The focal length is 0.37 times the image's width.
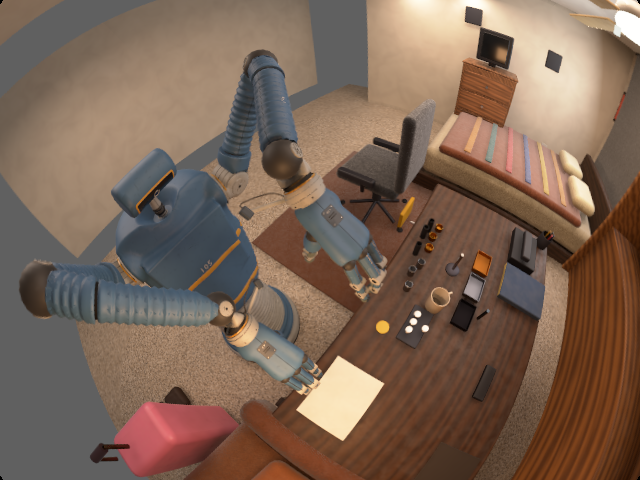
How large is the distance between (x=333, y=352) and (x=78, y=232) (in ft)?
13.170

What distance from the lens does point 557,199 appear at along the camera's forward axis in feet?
4.818

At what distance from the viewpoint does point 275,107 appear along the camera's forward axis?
0.447 meters

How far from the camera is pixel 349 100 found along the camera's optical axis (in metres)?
4.149

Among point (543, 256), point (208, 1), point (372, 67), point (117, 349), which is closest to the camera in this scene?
point (543, 256)

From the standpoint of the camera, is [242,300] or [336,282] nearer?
[242,300]

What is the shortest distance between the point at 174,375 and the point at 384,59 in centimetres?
506.3

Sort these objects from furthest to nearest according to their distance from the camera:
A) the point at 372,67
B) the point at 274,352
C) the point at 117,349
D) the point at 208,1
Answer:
1. the point at 372,67
2. the point at 208,1
3. the point at 117,349
4. the point at 274,352

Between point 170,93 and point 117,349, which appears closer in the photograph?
point 117,349

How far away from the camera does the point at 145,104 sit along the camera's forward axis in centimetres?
242.9

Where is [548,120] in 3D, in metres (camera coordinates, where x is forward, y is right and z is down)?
(2.033, 3.343, -1.748)

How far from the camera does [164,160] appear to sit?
1.856 feet

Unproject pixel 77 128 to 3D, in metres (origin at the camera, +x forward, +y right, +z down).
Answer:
(1.727, -3.194, -1.469)

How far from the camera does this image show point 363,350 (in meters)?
0.895

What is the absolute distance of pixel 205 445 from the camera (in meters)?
0.874

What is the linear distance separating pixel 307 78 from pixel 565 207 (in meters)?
5.442

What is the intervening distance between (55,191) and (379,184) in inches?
160.81

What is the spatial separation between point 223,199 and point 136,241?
0.349 meters

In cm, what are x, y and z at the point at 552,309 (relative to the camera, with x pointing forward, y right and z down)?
(144.6, 222.1, 66.4)

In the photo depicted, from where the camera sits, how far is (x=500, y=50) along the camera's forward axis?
1601 mm

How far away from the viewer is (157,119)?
2.719 meters

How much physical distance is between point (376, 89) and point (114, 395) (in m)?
5.721

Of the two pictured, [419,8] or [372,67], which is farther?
[372,67]
